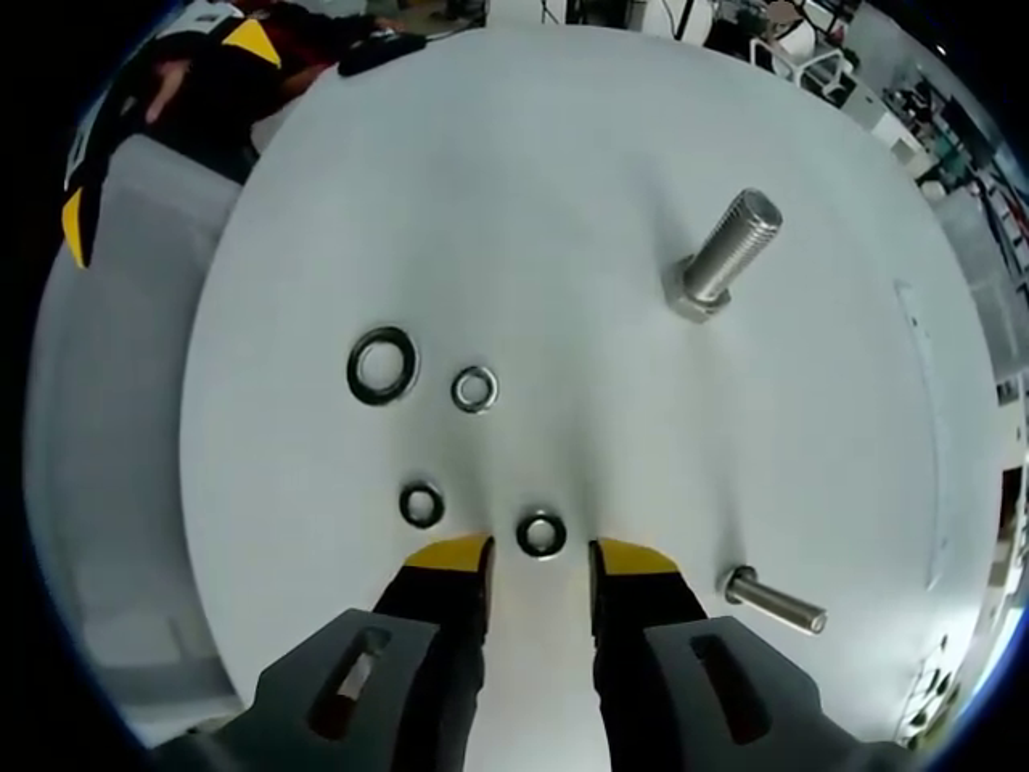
<question>Please tell me the depth of the small bolt at x=775, y=600 as seen from the camera.</question>
<answer>about 8.1cm</answer>
<question>Could you tell me how far apart the small bolt at x=775, y=600 and the small washer at x=542, y=533 really are?</question>
<answer>about 9.5cm</answer>
<question>I'm curious how wide the small washer at x=542, y=533 is.</question>
<answer>about 1.8cm</answer>
<question>Say the depth of the small washer at x=542, y=533.</question>
<answer>about 12.2cm</answer>
